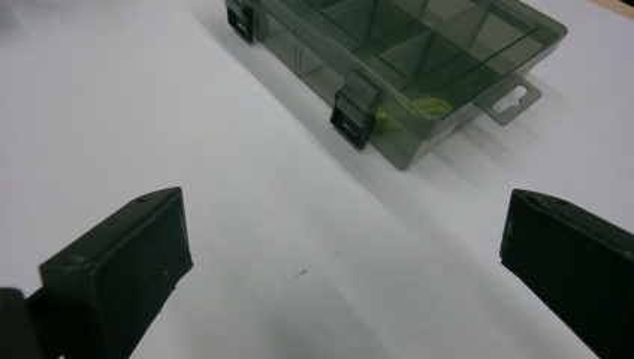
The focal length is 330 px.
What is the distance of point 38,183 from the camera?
0.538ft

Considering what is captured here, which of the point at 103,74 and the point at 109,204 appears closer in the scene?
the point at 109,204

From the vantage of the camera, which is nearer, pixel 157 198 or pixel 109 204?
pixel 157 198

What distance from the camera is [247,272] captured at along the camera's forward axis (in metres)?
0.149

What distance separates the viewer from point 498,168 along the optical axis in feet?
0.634

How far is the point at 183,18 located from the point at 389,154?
7.46 inches

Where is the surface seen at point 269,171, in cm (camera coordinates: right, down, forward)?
(-2.5, -0.4, 17.9)

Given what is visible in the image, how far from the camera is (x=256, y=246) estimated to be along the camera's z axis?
156mm

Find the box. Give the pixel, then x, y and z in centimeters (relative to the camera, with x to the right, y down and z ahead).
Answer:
[419, 60], at (6.5, -7.5, 20.4)

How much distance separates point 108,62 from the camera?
0.703 feet

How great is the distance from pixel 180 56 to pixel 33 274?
0.505 feet

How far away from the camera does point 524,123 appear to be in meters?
0.216

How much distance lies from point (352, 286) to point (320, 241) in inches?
1.01

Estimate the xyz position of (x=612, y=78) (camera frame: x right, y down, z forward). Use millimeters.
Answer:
(228, -77, 249)

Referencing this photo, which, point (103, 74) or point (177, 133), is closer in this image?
point (177, 133)

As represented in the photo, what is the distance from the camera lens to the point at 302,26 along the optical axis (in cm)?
18.1

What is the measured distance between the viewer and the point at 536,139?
208 millimetres

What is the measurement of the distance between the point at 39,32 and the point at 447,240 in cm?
29.7
